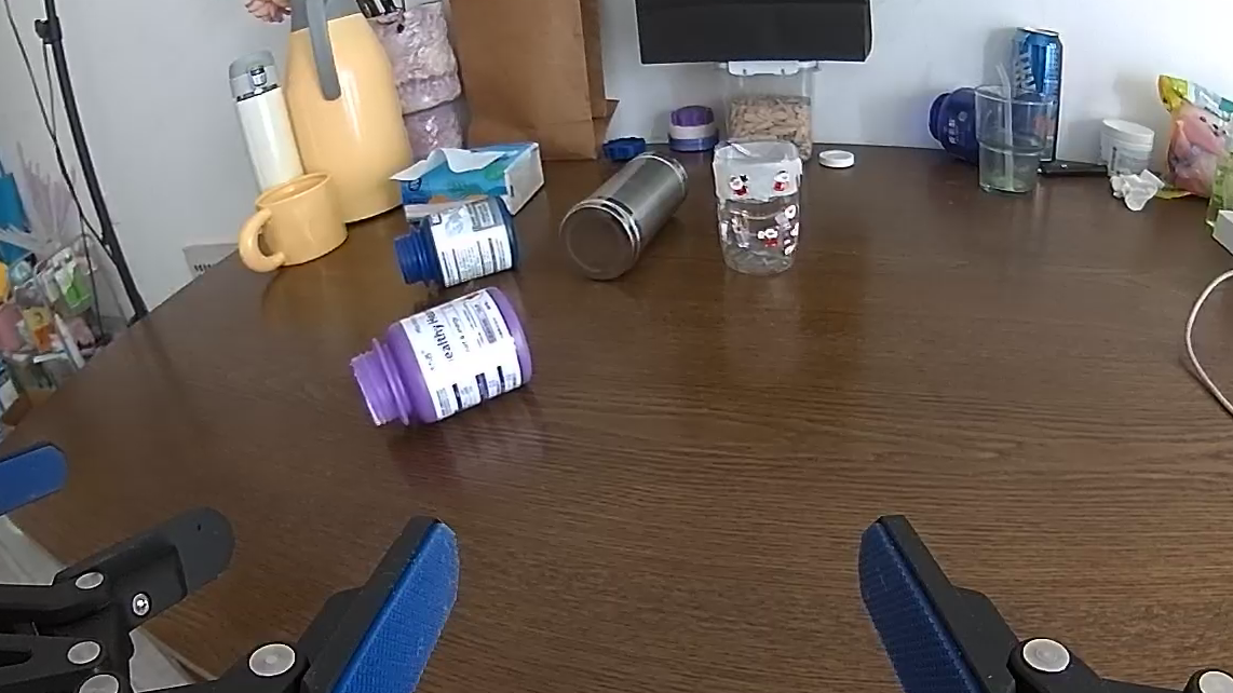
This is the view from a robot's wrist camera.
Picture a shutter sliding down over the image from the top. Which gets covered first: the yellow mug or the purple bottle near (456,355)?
the yellow mug
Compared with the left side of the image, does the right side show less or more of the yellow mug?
less
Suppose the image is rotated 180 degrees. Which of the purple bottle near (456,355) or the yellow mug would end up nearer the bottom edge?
the yellow mug
